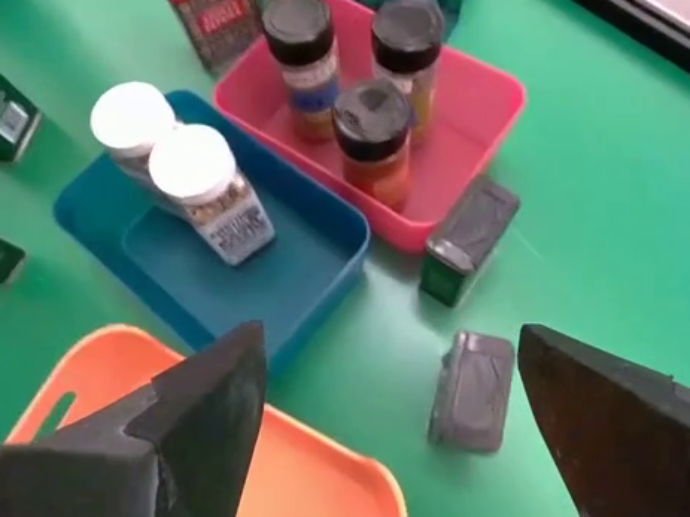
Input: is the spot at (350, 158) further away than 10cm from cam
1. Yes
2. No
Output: 1
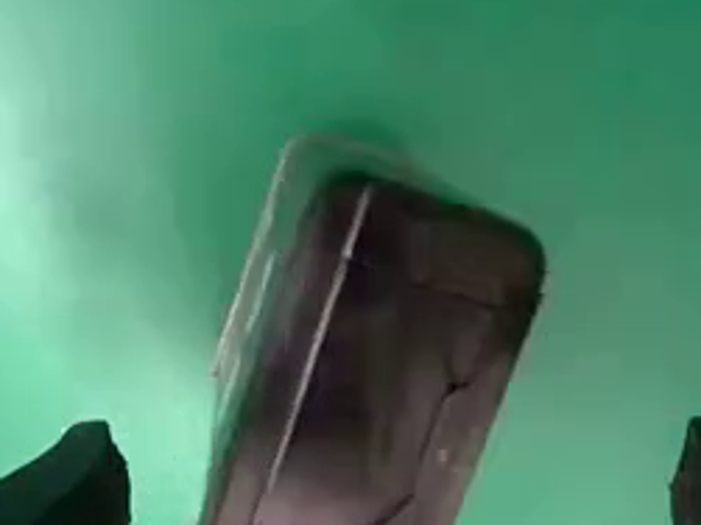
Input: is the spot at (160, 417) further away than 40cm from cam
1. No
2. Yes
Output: 1
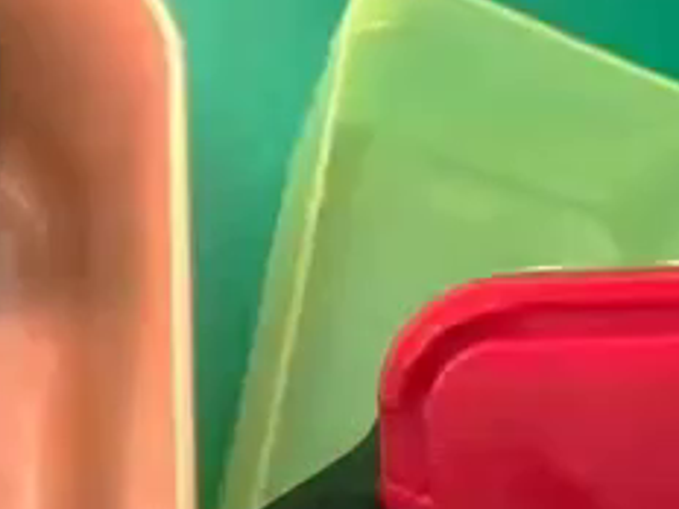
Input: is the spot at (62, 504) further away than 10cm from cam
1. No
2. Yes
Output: 2
